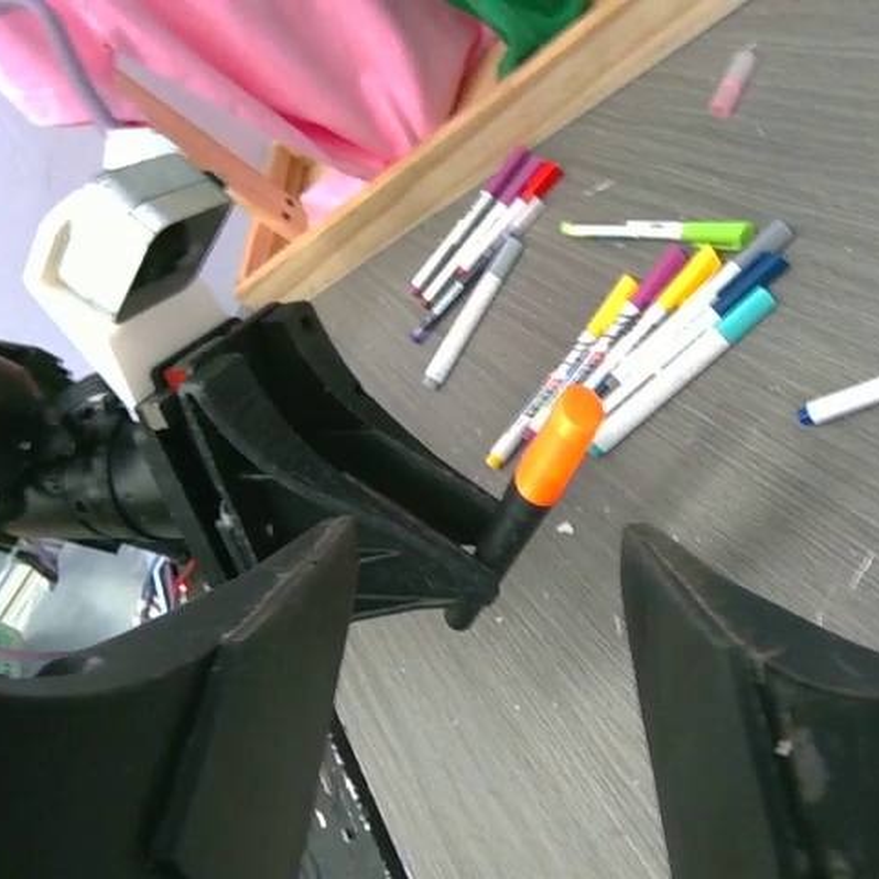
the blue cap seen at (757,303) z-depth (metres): 0.36
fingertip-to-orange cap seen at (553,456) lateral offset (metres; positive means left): -0.02
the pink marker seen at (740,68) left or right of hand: right
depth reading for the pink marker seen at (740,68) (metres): 0.43
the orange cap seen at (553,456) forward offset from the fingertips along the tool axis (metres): 0.06
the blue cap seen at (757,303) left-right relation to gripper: right
